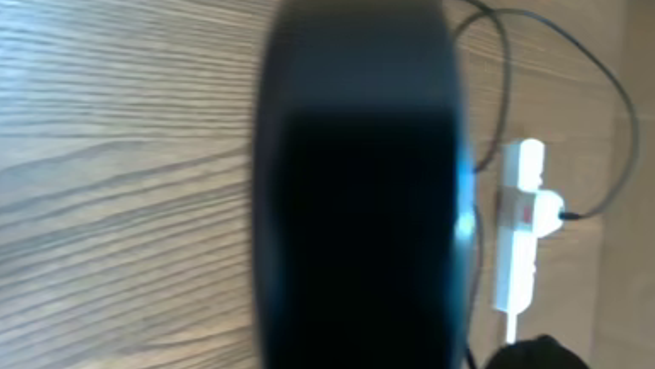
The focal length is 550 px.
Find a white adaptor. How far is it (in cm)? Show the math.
Pixel: (528, 220)
Edges: (523, 309), (536, 140)
Size in the image = sqrt((536 - 523)**2 + (309 - 140)**2) = 169 px
True size ~ 20.5 cm
Depth = focal length * true size / size in the image = 550 * 20.5 / 169 = 66.7 cm
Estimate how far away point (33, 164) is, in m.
0.270
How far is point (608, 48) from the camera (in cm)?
89.1
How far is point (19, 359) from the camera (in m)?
0.273
